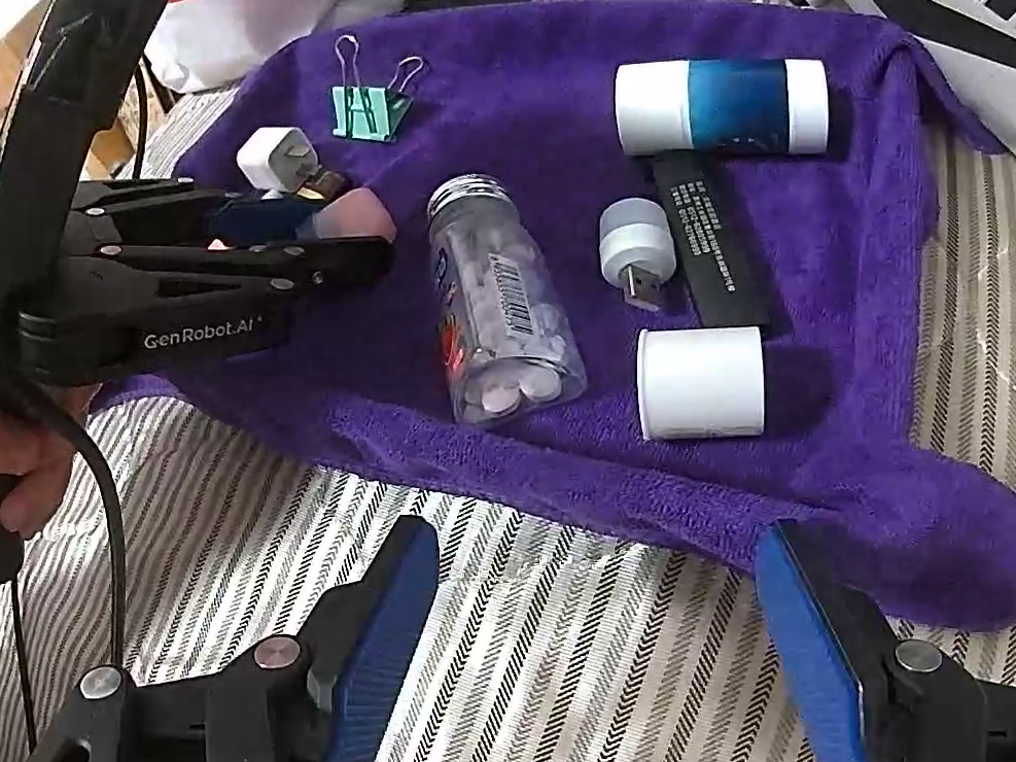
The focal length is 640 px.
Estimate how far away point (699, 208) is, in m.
0.203
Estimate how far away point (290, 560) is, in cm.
18.7
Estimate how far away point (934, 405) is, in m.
0.170
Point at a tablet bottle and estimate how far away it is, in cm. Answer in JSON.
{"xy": [498, 306], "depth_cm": 17.1}
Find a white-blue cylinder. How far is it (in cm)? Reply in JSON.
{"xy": [720, 105], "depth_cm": 20.3}
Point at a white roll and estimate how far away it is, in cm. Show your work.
Location: (701, 383)
Edges: (637, 386), (765, 382)
Size in pixels = √((765 − 637)² + (386 − 382)²) = 128 px
Actual size ≈ 3.2 cm
Distance = focal length × actual size / size in pixels = 640 × 3.2 / 128 = 16.0 cm
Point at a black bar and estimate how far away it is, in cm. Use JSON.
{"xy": [714, 254], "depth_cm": 19.2}
